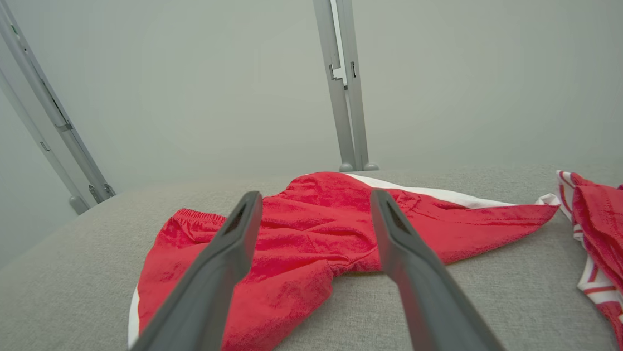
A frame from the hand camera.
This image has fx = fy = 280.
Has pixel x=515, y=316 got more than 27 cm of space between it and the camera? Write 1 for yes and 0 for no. 0
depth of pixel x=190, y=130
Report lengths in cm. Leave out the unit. 86.6
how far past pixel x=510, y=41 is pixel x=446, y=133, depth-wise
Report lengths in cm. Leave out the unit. 11.9
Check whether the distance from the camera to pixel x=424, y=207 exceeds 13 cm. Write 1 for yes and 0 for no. 1
